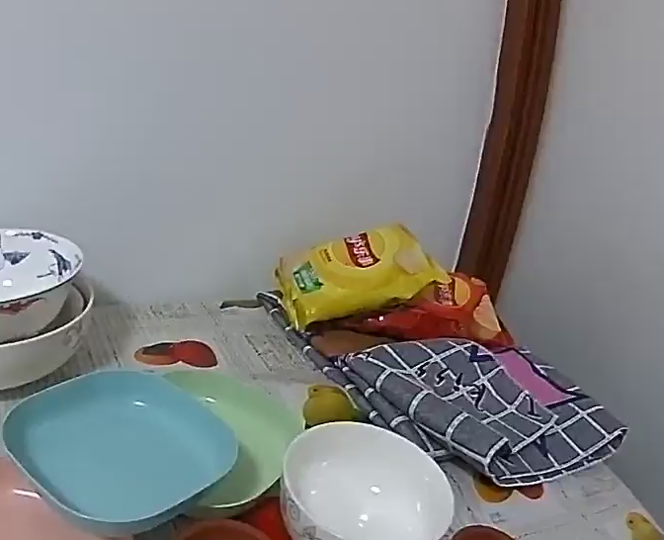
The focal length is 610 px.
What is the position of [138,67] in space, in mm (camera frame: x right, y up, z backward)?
(-185, 220, -595)

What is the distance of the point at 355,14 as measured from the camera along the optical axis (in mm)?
701

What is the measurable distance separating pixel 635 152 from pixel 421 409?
1.519 ft

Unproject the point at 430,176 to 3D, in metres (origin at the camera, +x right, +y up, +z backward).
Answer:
(0.141, 0.134, -0.845)

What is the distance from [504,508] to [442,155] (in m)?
0.505

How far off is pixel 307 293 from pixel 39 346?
29.6 cm

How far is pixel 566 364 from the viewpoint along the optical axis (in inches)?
31.52

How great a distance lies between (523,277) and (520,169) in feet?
0.507

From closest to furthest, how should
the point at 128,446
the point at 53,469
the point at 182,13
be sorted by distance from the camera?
the point at 53,469
the point at 128,446
the point at 182,13

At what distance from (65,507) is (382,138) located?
615mm

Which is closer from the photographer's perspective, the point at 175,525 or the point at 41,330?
the point at 175,525

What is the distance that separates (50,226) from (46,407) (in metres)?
0.280

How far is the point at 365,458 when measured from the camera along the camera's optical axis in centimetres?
43.5

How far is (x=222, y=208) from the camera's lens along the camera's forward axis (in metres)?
0.700

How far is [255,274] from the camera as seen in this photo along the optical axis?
0.752 m

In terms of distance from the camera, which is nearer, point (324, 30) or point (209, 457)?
point (209, 457)

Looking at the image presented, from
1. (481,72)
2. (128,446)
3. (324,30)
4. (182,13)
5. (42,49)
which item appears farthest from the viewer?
(481,72)

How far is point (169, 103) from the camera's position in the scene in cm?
62.6

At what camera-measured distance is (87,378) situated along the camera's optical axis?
411 mm

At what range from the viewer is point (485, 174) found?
34.59 inches

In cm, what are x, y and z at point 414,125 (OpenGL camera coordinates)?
(11.7, 19.6, -80.1)

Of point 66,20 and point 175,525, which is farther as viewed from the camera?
point 66,20

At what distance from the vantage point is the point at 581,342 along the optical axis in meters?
0.779
